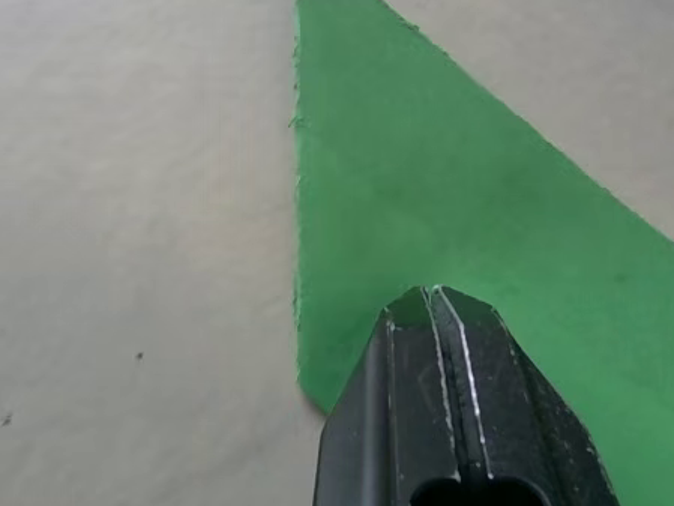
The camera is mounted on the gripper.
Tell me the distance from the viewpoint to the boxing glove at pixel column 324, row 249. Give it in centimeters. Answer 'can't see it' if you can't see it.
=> can't see it
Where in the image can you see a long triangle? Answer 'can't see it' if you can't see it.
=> column 535, row 240
